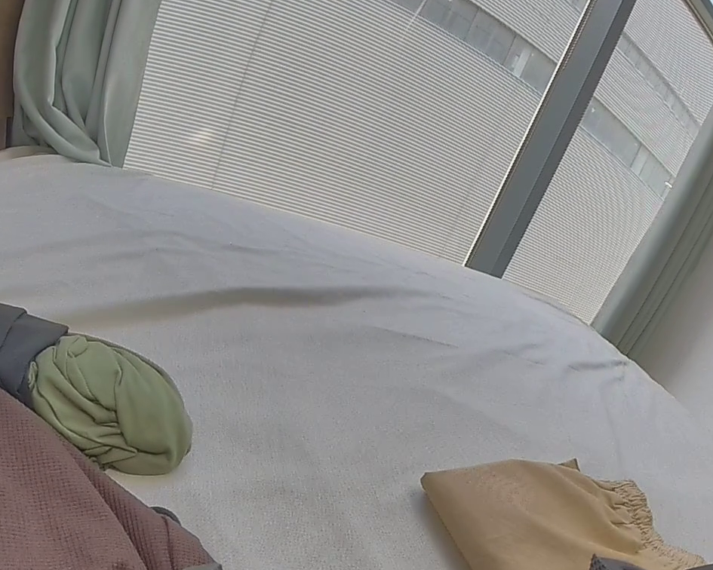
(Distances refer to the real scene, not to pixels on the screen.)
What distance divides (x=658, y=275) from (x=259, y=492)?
1.986 meters

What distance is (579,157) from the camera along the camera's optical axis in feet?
4.524

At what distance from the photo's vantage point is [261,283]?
1.864 feet

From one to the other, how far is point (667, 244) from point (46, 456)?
2101mm

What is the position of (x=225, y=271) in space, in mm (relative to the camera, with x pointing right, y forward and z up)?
(-190, 565, 23)

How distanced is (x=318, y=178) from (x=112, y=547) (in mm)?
1208

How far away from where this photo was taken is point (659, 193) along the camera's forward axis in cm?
154.1

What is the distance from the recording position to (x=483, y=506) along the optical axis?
0.822ft

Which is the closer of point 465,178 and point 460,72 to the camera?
point 460,72

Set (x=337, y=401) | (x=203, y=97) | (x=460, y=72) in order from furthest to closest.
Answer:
(x=460, y=72), (x=203, y=97), (x=337, y=401)

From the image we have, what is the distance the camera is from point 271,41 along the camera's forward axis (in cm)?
106.5

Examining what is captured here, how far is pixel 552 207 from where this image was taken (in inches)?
56.86

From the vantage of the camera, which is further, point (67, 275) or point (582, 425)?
point (582, 425)

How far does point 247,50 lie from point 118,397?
43.85 inches

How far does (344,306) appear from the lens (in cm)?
60.6

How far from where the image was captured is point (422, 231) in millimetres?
1451

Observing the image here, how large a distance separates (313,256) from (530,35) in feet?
3.875

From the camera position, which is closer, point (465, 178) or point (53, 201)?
point (53, 201)

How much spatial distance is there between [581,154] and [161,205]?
1.430m

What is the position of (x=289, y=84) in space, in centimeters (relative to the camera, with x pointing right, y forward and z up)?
(-20.2, 112.9, 59.6)

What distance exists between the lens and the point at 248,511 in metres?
0.231

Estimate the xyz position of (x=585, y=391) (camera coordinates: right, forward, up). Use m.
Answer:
(0.447, 0.663, -0.194)

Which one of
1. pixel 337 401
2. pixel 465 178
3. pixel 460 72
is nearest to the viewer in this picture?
pixel 337 401
